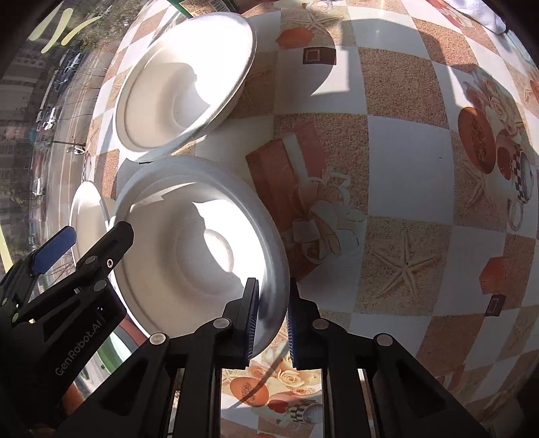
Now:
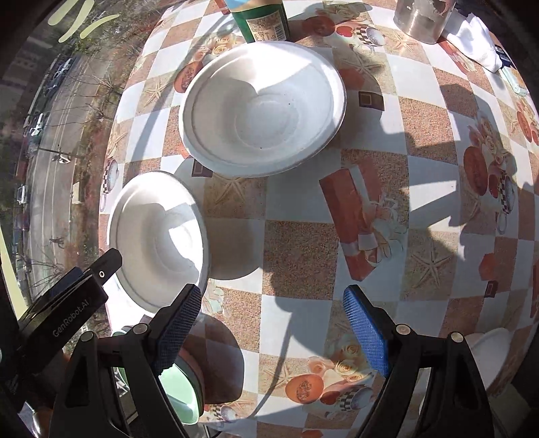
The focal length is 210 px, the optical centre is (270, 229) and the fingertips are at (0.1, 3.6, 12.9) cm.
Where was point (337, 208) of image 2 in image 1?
[266, 188]
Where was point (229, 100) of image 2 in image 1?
[168, 85]
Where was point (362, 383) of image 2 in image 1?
[313, 399]
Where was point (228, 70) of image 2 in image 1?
[163, 56]
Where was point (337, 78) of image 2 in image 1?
[250, 33]
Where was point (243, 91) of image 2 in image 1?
[183, 73]
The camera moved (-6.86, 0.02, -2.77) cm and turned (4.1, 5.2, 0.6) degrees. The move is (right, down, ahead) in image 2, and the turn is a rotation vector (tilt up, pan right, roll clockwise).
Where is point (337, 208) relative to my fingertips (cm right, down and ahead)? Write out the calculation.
In image 1: (266, 188)
Lens distortion: small
Without the rotation = (266, 188) rotated by (-4.1, -5.2, -0.6) degrees = (247, 203)
Disparity in x = 247 - 337 = -90 px
Pixels from centre = 247 - 270 = -23 px
Depth = (focal length * move right - pixels from centre * move ahead) / disparity = (210 * (-6.86) - (-23) * (-2.77)) / (-90) = (-1440.6 - 63.71) / (-90) = -1504.31 / (-90) = 16.7 cm
Right of the camera ~ 5.6 cm
Down from the camera ~ -1.8 cm
Offset = (right, down, depth) - fingertips = (5.6, -1.8, 16.7) - (0.1, 3.6, 12.9) = (5.5, -5.4, 3.8) cm
Would closing now pinch that exact spot? no
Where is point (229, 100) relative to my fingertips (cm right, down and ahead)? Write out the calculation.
In image 1: (168, 85)
Lens distortion: too large to triangulate
Depth by eye ~ 16.4 cm
Right of the camera ~ -3.8 cm
Down from the camera ~ -11.9 cm
Offset = (right, down, depth) - fingertips = (-3.8, -11.9, 16.4) - (0.1, 3.6, 12.9) = (-3.9, -15.5, 3.5) cm
Would closing now pinch that exact spot? no
